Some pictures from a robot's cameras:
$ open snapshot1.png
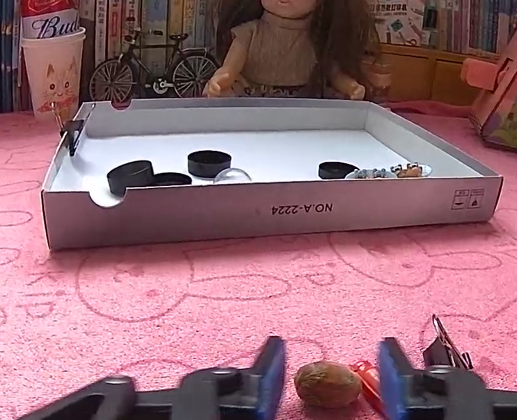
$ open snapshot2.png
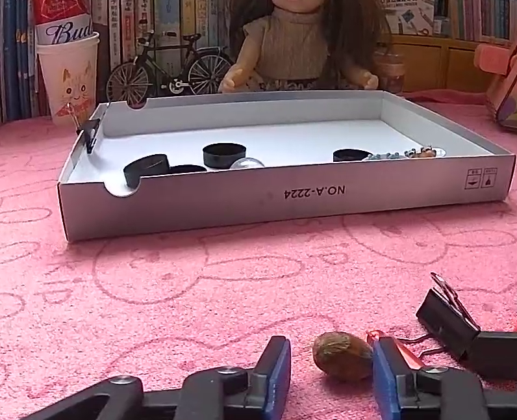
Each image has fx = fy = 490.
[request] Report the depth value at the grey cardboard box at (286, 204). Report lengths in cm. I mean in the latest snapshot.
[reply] about 28.8 cm
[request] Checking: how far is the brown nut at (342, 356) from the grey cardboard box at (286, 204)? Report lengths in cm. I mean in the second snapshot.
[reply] about 13.4 cm
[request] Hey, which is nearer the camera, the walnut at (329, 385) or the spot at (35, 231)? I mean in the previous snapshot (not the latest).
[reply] the walnut at (329, 385)
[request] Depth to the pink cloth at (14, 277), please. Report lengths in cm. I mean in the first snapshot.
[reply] about 23.6 cm
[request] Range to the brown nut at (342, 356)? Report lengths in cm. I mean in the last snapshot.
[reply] about 16.6 cm
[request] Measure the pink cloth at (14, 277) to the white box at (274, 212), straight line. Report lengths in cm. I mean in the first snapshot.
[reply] about 15.3 cm
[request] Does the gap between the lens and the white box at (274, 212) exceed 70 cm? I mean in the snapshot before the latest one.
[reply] no
